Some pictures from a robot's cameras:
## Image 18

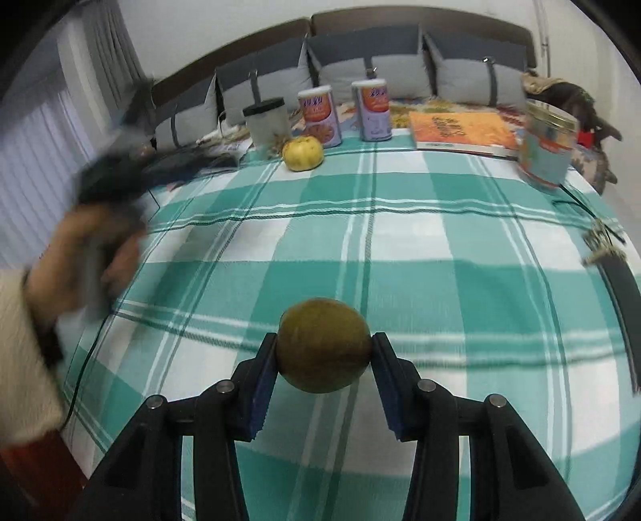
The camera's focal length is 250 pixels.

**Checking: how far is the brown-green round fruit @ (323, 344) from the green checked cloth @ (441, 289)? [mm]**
129 millimeters or so.

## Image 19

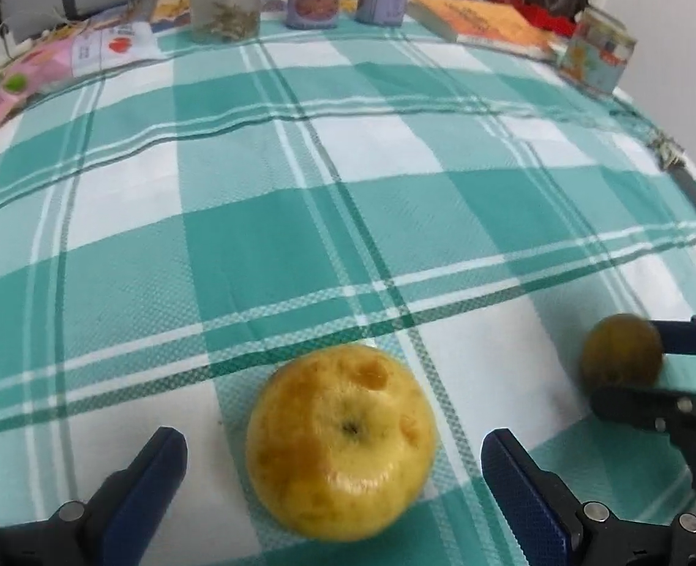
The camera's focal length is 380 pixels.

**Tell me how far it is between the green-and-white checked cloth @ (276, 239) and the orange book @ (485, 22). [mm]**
Around 510 millimeters, point to point.

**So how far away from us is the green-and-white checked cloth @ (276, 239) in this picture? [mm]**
Estimated at 194 millimeters.

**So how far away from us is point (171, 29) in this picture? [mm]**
374 millimeters.

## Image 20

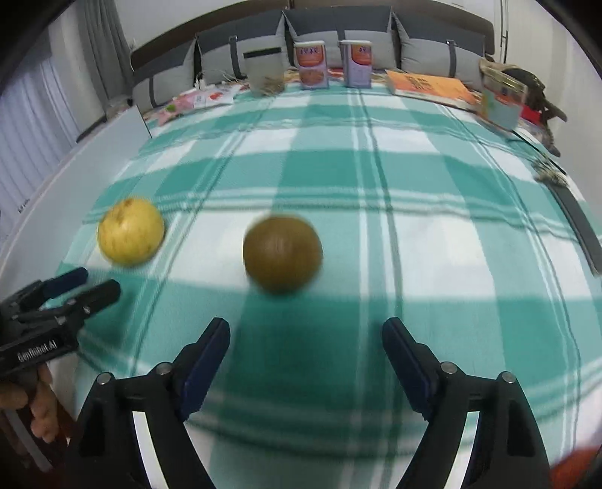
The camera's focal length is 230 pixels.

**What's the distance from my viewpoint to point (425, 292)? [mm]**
About 134 millimeters.

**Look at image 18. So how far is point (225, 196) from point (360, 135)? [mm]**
approx 276 millimeters

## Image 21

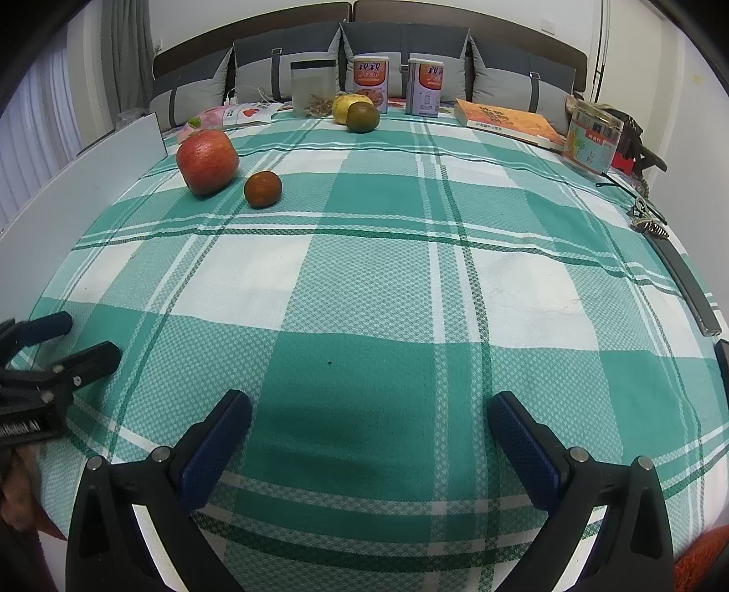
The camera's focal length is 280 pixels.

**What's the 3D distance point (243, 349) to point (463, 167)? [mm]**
Approximately 271 millimeters.

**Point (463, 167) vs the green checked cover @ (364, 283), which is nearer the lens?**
Should be the green checked cover @ (364, 283).

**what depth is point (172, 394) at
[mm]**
Close to 106 millimeters.

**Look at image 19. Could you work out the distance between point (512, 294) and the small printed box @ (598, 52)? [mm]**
I get 446 millimeters.

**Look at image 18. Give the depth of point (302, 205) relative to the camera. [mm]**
About 308 millimeters.

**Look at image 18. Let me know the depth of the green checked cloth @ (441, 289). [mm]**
It's about 187 millimeters away.

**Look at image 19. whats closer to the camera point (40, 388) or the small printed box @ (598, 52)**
Point (40, 388) is the nearer one.

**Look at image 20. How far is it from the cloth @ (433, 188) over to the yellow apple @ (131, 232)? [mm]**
Straight line: 270 millimeters.

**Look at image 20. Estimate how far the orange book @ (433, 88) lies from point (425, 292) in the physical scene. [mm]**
That's roughly 482 millimeters.

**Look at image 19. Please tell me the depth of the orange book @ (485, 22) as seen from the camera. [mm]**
441 millimeters.

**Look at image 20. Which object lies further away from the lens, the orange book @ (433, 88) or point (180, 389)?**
That would be the orange book @ (433, 88).

